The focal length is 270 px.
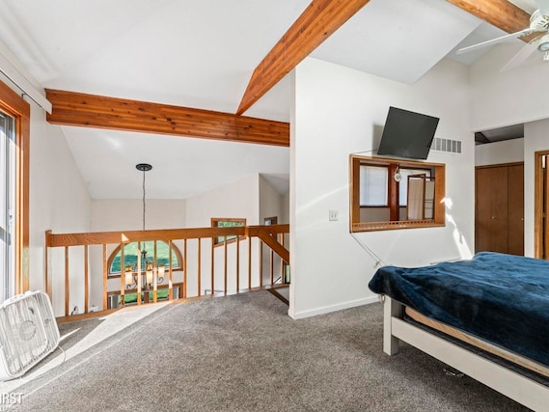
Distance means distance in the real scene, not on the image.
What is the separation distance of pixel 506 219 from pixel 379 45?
14.7ft

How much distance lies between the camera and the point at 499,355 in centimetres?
147

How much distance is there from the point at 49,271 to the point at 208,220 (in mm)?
3560

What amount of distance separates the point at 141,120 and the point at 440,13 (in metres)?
3.40

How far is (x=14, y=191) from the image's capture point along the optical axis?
2.19m

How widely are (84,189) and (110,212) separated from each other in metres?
1.39

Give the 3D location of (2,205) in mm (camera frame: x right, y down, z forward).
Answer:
(-2130, -9, 2114)

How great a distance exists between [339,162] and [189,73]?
188 centimetres

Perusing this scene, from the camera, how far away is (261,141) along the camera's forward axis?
4082 millimetres

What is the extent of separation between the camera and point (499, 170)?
519 cm

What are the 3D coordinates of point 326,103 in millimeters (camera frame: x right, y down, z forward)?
(554, -1088, 2860)

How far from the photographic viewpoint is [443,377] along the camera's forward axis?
1.78 metres

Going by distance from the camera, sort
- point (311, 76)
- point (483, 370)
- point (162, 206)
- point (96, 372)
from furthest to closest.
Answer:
1. point (162, 206)
2. point (311, 76)
3. point (96, 372)
4. point (483, 370)

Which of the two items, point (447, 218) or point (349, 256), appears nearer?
point (349, 256)

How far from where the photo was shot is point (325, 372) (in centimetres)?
183

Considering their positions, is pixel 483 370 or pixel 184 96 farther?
pixel 184 96

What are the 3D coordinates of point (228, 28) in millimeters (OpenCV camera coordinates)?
(-408, -1568, 2377)

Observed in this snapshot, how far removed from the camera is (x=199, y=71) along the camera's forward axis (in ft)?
9.52

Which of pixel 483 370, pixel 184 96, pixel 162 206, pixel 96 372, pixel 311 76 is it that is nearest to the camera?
pixel 483 370

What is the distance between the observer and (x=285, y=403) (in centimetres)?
155

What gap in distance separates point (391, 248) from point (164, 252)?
21.0ft

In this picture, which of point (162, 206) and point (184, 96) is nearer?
point (184, 96)

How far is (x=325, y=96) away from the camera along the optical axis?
2.85 meters
